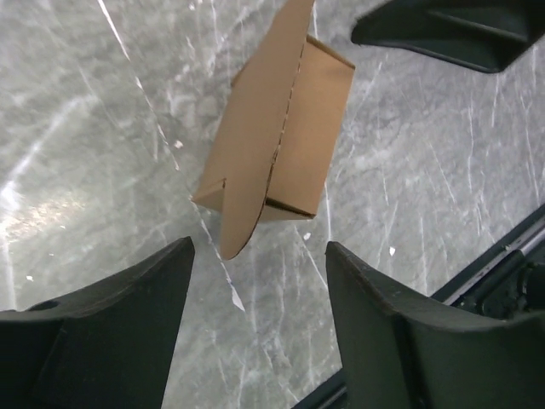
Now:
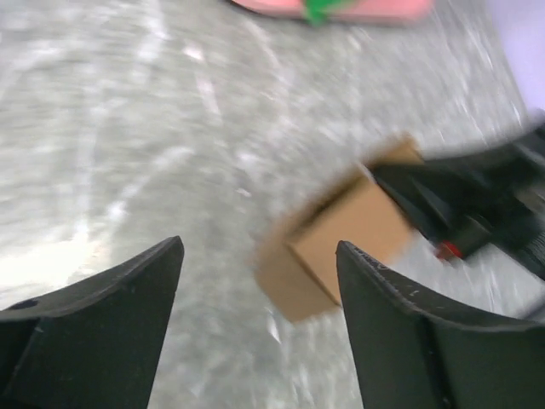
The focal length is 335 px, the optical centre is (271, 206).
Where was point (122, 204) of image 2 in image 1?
[12, 184]
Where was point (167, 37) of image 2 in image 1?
out of view
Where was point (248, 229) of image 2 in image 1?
[189, 190]
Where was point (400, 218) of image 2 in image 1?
moved
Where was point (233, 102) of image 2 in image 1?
[145, 22]
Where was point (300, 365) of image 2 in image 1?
[271, 332]
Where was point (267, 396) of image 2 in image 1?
[237, 370]
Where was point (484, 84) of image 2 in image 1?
out of view
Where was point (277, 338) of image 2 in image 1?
[241, 308]
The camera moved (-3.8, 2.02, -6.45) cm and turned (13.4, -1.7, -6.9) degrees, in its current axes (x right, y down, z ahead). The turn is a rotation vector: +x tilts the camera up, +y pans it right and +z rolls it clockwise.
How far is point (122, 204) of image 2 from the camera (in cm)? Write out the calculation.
In image 1: (12, 184)
Lens distortion: small
With the camera's turn undone = (12, 184) rotated by (-13.4, 1.7, 6.9) degrees = (27, 232)
Shift in x = 27 - 122 = -95 px
Pixels from centre = 27 - 271 = -244 px
Depth = (focal length * move right - pixels from centre * move ahead) / shift = (335 * (-3.8) - (-244) * (-6.45)) / (-95) = (-1273 - 1573.8) / (-95) = -2846.8 / (-95) = 30.0 cm
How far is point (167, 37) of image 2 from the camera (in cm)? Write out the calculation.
In image 1: out of view, so can't triangulate
Depth by eye ~ 34.9 cm
